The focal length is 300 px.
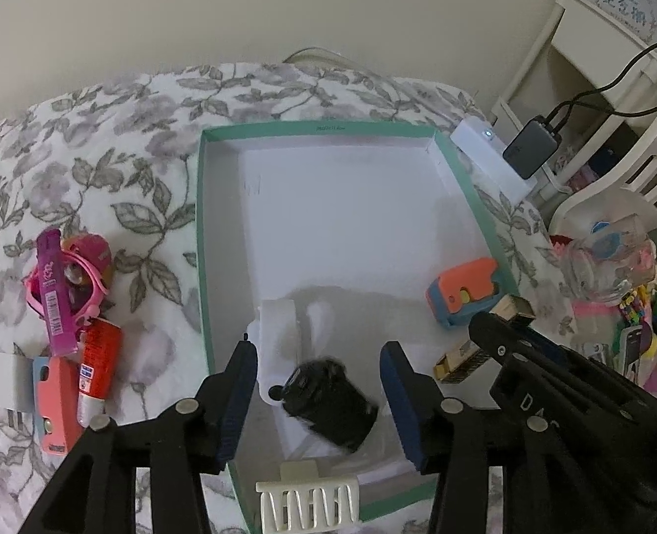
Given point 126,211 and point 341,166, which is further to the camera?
point 341,166

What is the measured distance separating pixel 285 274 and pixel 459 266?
133 mm

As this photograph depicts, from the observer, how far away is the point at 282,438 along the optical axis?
16.5 centimetres

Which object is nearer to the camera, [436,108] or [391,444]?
[391,444]

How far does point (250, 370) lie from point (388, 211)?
18.8 centimetres

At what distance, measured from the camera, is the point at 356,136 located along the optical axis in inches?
10.64

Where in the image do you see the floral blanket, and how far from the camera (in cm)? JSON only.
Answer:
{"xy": [71, 169], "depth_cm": 21.4}

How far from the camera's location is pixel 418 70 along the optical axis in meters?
0.397

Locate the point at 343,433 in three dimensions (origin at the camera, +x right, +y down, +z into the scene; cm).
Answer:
(0.8, 8.8, 14.4)

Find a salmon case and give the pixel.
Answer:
(54,406)

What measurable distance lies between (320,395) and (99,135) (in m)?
0.334

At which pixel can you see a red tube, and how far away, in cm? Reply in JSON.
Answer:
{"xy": [96, 372], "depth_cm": 14.1}

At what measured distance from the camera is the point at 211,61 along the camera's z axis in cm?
33.1

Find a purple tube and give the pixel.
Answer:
(54, 293)

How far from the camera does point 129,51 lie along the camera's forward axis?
0.271m

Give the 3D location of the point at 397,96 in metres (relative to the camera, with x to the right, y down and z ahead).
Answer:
(0.093, -0.224, 0.347)

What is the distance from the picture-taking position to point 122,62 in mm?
282

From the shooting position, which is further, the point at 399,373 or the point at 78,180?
the point at 78,180

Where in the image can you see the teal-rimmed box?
[202, 248]

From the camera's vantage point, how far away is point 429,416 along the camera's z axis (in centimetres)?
7.4

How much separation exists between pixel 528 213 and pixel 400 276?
216 mm

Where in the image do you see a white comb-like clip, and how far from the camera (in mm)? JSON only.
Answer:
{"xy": [308, 500], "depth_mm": 114}

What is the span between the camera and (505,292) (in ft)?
0.731
